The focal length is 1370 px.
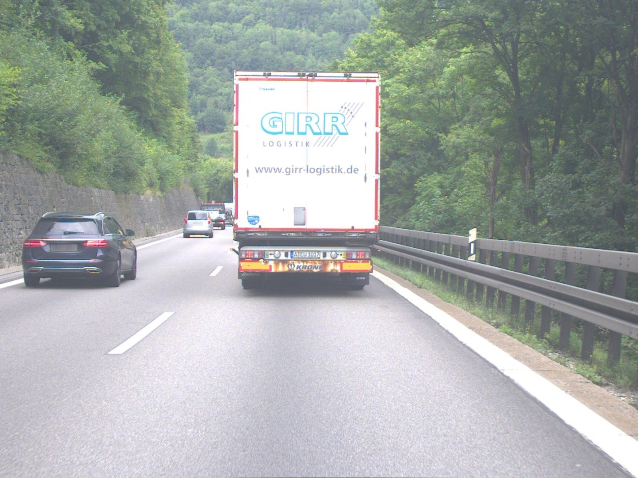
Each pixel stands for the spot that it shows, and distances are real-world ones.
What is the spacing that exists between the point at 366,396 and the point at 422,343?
4.67 m

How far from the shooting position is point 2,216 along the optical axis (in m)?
32.8

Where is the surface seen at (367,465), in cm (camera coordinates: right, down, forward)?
(29, 134, 811)

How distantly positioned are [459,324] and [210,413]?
8.71 m

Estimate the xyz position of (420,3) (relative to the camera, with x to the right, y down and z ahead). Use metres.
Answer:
(3.45, -7.99, 46.58)

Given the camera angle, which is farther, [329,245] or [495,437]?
[329,245]

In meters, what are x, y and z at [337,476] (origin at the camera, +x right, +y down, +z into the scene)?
(0.11, 1.35, 7.81)

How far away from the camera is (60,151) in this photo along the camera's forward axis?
44193 millimetres

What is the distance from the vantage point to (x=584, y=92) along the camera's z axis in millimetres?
41958

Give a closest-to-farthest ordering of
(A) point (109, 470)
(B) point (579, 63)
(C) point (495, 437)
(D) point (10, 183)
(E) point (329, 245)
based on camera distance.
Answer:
(A) point (109, 470) < (C) point (495, 437) < (E) point (329, 245) < (D) point (10, 183) < (B) point (579, 63)

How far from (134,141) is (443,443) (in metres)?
57.1

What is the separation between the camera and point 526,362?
13.7 meters

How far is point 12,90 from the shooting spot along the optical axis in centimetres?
3638

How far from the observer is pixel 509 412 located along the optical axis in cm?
1032

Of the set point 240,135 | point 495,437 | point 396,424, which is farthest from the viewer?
point 240,135

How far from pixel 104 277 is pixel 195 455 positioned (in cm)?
1754

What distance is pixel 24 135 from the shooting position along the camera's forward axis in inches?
1521

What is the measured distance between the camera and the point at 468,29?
47815 millimetres

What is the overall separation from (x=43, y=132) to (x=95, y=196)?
9.99 metres

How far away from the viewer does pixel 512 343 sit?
15943 millimetres

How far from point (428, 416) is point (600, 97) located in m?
34.0

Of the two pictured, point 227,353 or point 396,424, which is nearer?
point 396,424
